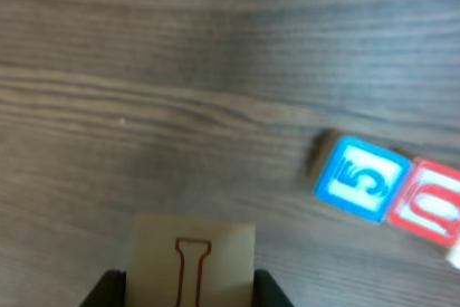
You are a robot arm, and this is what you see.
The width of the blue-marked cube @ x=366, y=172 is 30 mm.
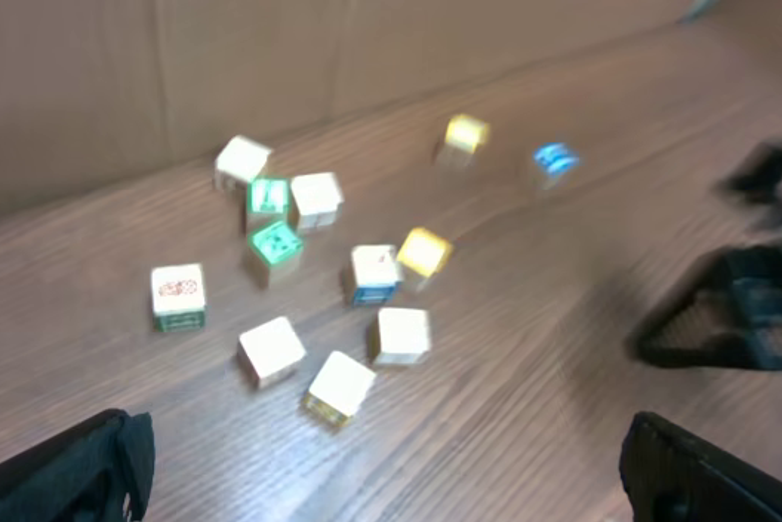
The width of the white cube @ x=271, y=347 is 35 mm.
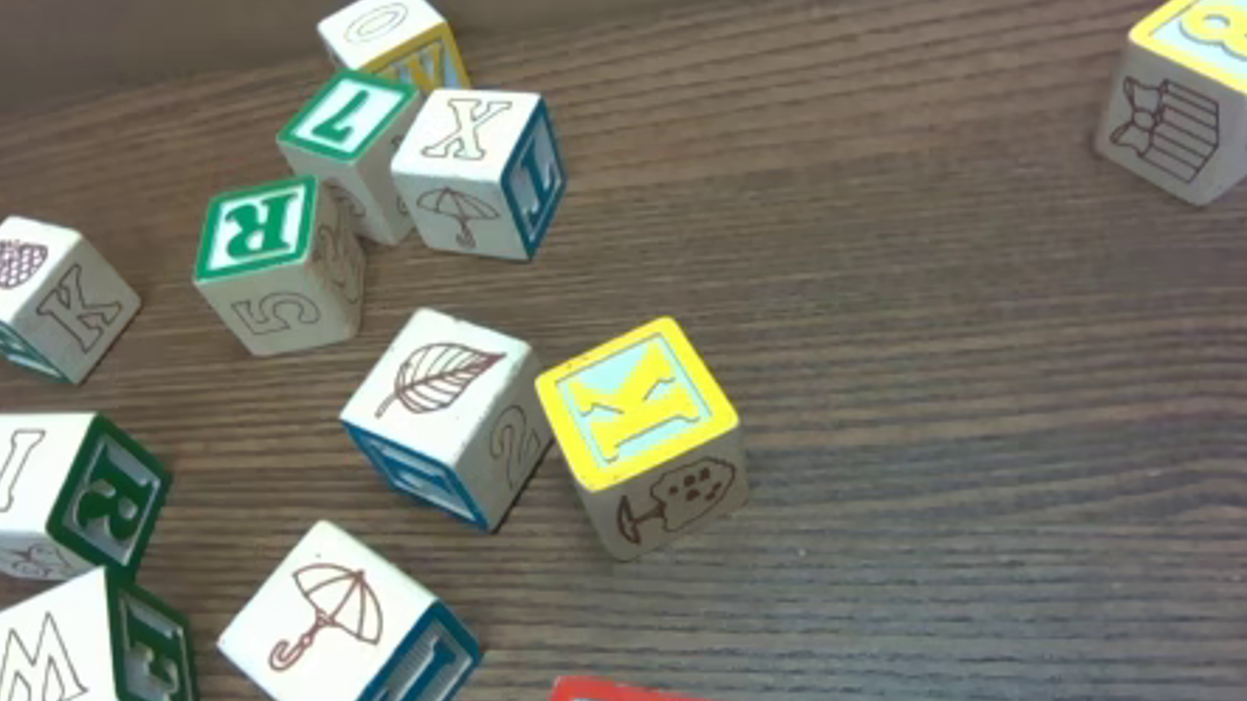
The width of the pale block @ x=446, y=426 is 39 mm.
